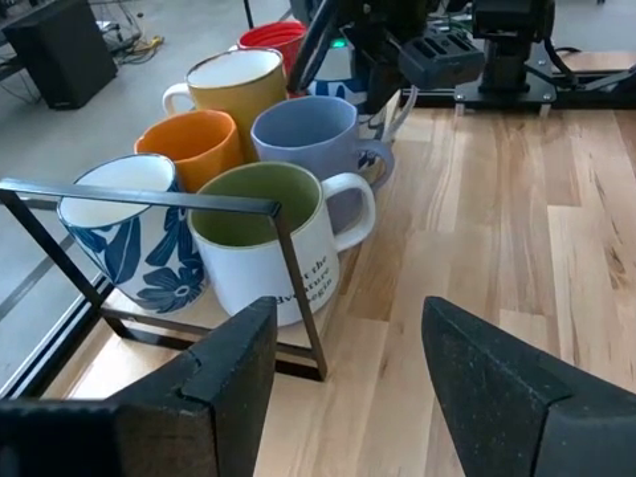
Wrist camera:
Is the blue-grey mug located at (306,127) within a radius of 17 centimetres around the gripper fingertips?
no

Is the orange mug located at (195,138) within a radius of 64 centimetres around the gripper fingertips?
yes

In a straight line, how far is the blue-patterned white mug located at (133,237) from the fingertips? Roughly is fine.
The blue-patterned white mug located at (133,237) is 22 centimetres away.

